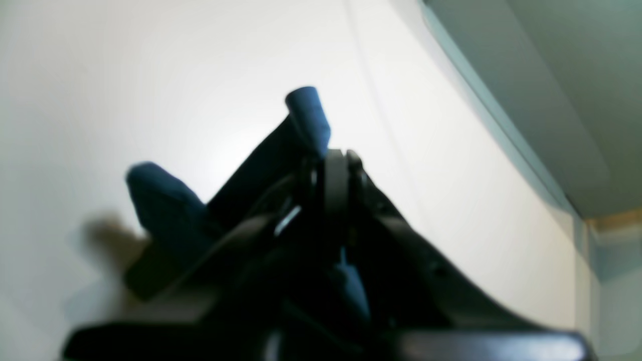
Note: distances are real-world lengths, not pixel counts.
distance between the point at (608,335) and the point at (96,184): 821 mm
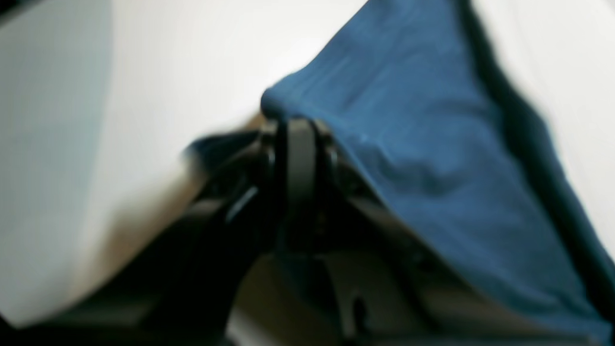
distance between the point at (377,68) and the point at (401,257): 244 mm
